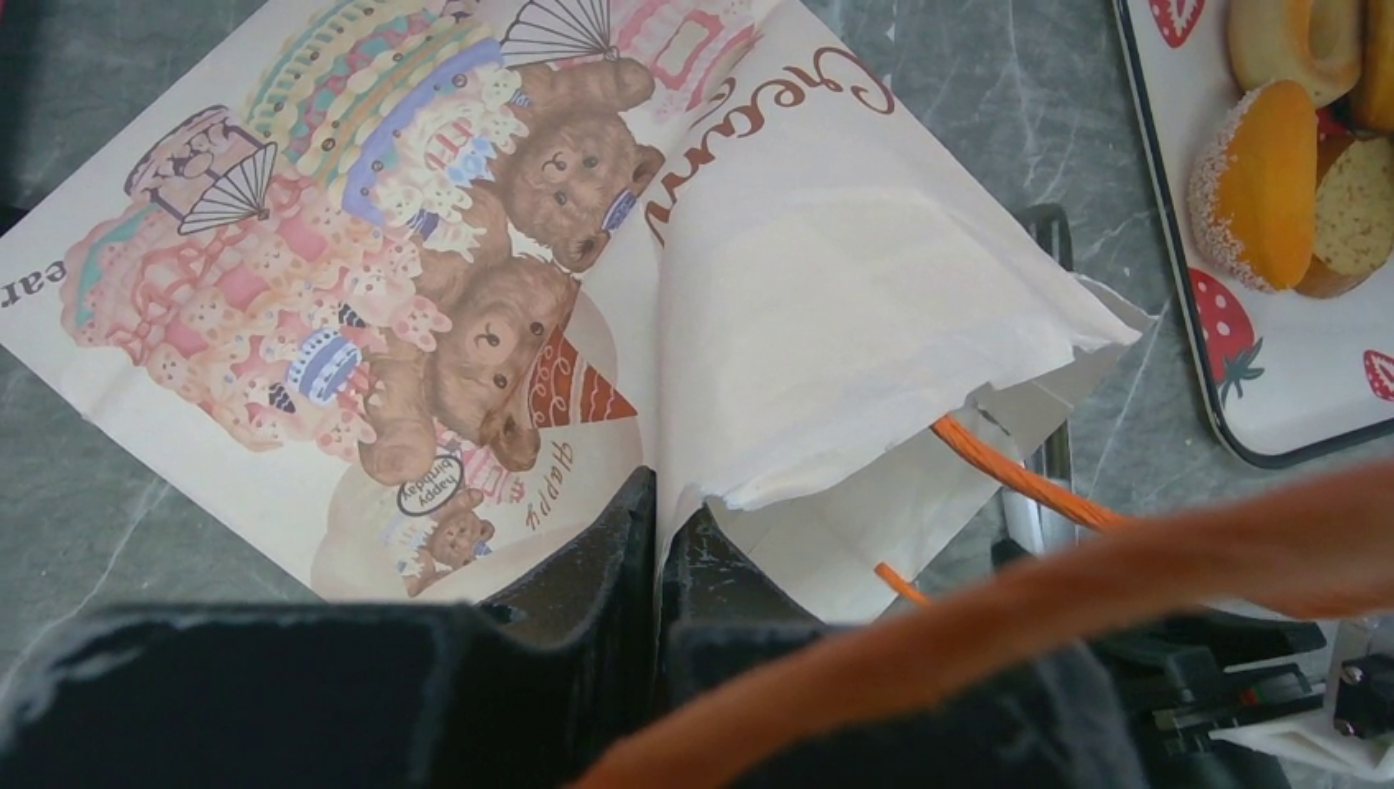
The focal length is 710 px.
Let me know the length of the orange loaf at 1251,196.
0.108 metres
